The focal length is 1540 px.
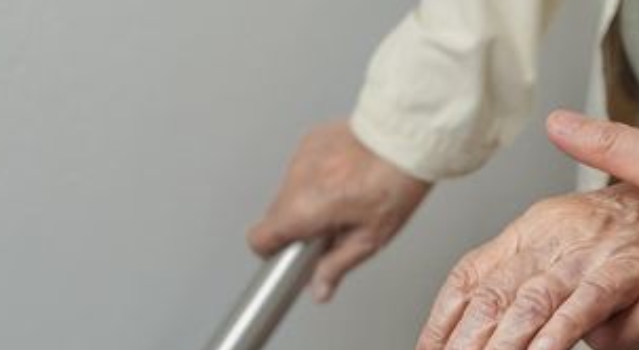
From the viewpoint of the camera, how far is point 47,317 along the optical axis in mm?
1070

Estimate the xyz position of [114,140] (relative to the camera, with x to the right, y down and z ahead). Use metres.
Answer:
(-0.14, -0.02, 1.05)

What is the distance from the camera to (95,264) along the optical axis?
1.08 meters

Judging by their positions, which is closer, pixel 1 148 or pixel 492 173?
pixel 1 148

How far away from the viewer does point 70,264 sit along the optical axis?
3.49ft

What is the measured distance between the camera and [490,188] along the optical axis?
4.24 feet

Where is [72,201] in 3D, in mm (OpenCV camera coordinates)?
(-168, 18, 1044)

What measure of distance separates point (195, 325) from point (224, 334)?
0.64 feet

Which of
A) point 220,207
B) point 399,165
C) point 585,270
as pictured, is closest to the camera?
point 585,270

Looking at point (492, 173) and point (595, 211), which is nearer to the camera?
point (595, 211)

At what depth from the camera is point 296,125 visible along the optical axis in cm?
114

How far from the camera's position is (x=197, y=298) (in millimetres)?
1139

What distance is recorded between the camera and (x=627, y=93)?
87 centimetres

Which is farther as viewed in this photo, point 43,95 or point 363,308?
point 363,308

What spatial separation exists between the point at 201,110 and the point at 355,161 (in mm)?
182

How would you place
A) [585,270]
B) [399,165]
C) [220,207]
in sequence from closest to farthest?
[585,270] → [399,165] → [220,207]

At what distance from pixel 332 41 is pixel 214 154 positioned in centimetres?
12

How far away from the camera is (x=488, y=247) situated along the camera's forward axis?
61cm

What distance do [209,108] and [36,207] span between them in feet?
0.47

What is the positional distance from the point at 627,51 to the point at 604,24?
2 centimetres

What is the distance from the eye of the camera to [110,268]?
109 cm

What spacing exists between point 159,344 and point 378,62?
32 centimetres

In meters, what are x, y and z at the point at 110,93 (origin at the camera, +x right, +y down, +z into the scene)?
(-0.14, -0.05, 1.03)
